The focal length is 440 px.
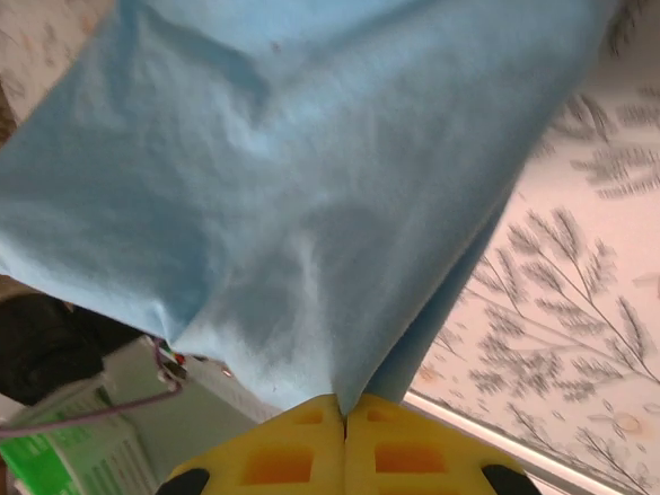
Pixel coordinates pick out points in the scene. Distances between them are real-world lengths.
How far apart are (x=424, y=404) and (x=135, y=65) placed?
0.24m

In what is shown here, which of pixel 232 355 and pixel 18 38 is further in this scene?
pixel 18 38

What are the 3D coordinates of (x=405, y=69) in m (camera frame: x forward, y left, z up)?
(0.159, -0.027, 0.065)

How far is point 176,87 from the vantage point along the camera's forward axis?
0.22 meters

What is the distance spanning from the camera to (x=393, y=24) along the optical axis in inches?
6.34

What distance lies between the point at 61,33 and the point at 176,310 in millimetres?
328

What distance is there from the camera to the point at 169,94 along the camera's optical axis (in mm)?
221

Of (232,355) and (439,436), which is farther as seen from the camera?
(232,355)

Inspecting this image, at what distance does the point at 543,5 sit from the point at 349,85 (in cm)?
7.1

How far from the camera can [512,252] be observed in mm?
183

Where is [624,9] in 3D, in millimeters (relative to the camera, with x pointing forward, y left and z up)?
(129, -88, 72)

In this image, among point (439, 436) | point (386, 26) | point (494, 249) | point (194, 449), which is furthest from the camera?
point (194, 449)

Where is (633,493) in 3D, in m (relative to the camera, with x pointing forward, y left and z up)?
(0.188, -0.133, -0.108)

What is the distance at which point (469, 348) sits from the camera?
0.22m

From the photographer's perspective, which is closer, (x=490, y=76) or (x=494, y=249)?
(x=490, y=76)

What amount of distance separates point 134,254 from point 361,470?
0.534 ft

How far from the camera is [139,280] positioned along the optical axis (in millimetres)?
189

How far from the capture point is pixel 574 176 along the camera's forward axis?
15.6cm

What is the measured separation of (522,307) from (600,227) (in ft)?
0.16

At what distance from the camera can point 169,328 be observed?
0.18m

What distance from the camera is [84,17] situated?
0.34m

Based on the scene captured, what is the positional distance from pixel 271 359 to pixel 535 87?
0.12 m

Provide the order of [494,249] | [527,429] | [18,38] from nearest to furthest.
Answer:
1. [494,249]
2. [527,429]
3. [18,38]
